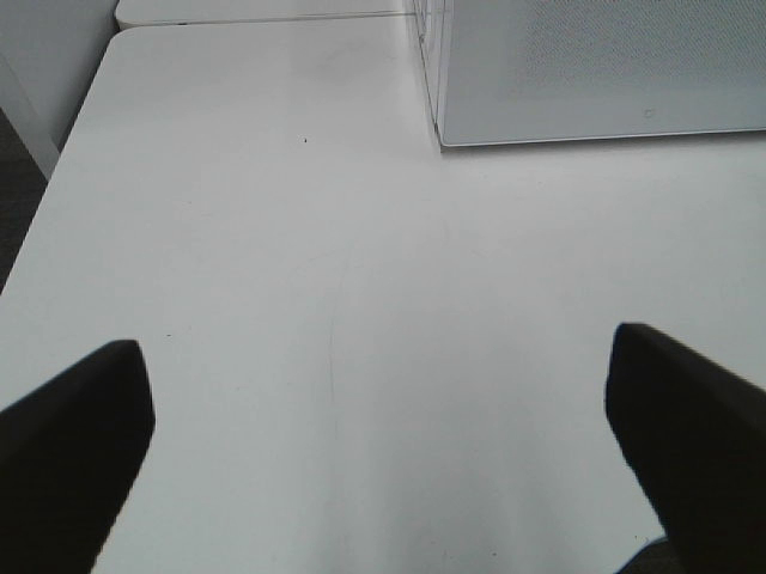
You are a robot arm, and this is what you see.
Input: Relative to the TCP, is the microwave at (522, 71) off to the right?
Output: Yes.
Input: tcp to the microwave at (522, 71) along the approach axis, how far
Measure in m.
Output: Along the tool axis, the microwave at (522, 71) sits beyond the tool tip by 0.386m.
